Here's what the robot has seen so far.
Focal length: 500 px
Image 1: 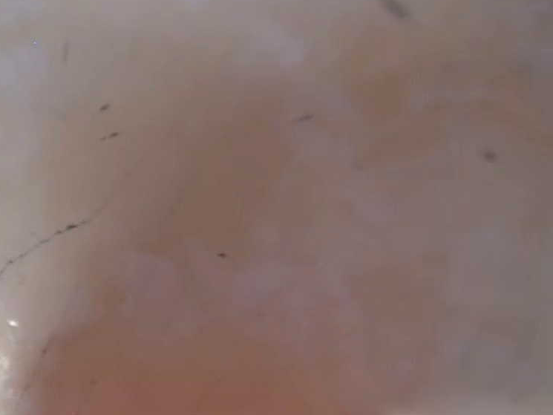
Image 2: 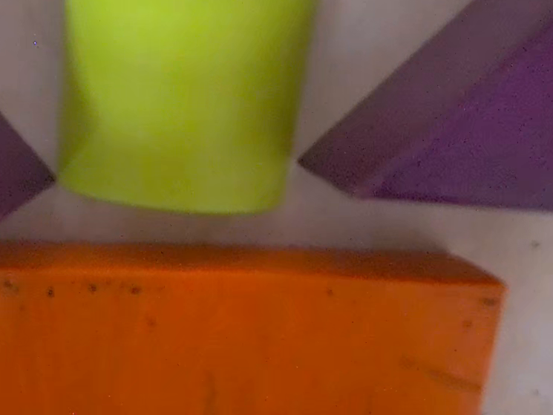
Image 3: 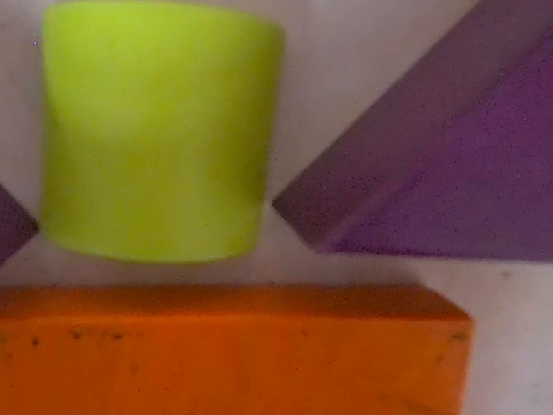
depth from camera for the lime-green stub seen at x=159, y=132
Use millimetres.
64mm

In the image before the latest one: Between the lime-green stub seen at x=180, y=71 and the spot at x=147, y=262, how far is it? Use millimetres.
26mm

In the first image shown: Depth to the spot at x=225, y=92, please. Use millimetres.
104mm

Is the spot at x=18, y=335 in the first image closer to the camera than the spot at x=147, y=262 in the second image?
Nope

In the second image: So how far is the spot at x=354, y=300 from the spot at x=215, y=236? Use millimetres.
25mm

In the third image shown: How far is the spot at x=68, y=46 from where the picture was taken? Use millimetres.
64mm

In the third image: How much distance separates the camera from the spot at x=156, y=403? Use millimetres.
70mm

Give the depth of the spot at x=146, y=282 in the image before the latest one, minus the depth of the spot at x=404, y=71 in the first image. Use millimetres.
-46mm

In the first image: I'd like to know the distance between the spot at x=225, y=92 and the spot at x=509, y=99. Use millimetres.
58mm

